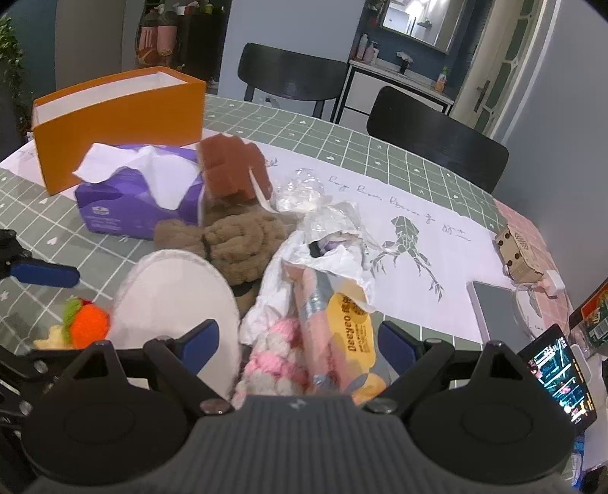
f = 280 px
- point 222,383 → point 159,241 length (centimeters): 13.8
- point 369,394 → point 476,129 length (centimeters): 182.7
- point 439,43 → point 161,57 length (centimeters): 257.8
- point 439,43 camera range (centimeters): 160.2
